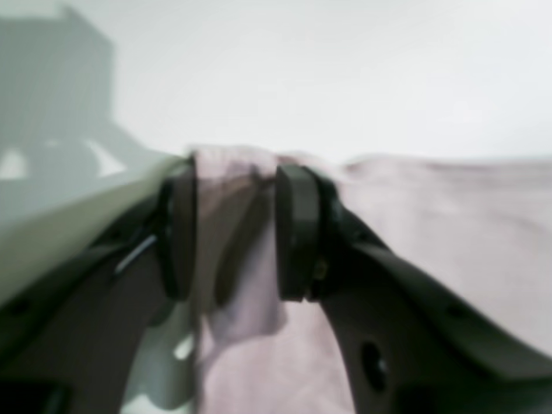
> Range to the surface at [112, 163] in m? Round it.
~0.11 metres
> What distance separates the surface at [159, 358] from the camera in m? Round it.
~0.12 metres
> does the surface at [110, 235] sit closer to the lens than the surface at [433, 199] does
True or false?
true
> Tell me how far it is between the surface at [13, 340] and the surface at [433, 199]. [m] Round it.
~0.16 metres
> Compute the depth of the surface at [381, 97] in camera coordinates. [m] Round it.
~0.14 metres
> what depth is the surface at [13, 340] at
[m] Round it.
~0.05 metres
